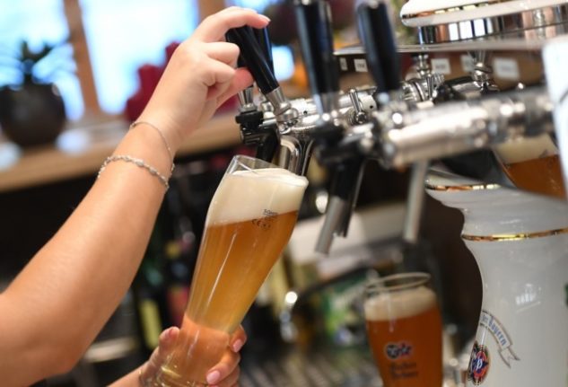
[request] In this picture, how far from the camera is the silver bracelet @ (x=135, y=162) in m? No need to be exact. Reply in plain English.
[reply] Depth: 1.4 m.
